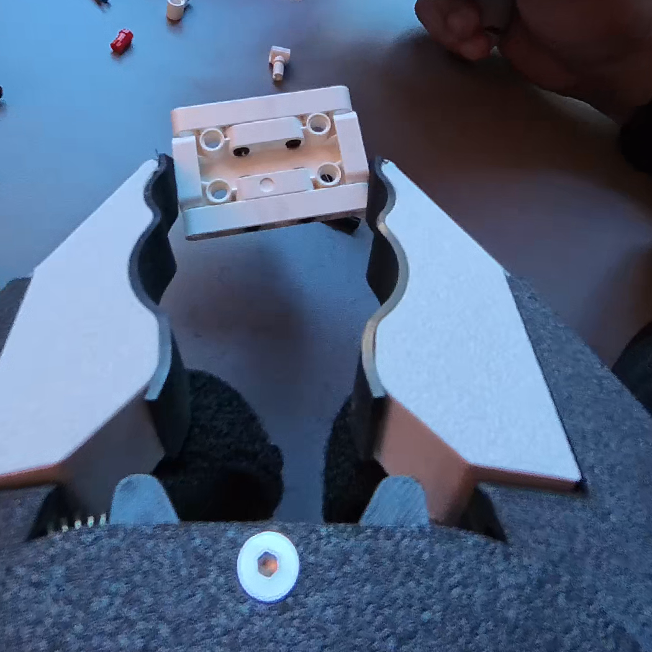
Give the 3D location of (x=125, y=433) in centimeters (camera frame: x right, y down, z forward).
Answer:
(-2.7, 1.4, 6.9)

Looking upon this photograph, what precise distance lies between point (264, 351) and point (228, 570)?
11.6cm

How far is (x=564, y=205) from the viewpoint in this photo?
0.24m

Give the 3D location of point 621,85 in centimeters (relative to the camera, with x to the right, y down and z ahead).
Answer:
(14.5, -11.9, 24.1)

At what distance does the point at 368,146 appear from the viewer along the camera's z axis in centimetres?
20.8

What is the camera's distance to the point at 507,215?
223 mm

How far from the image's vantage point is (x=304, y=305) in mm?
178

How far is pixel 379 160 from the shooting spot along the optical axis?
13.1 cm

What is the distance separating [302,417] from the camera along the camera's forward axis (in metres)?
0.17

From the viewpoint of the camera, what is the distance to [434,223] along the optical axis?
0.357 feet

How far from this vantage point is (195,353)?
16.1 cm

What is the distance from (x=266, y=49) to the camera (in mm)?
204

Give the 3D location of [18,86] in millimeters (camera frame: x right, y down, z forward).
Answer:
(-114, -88, 161)
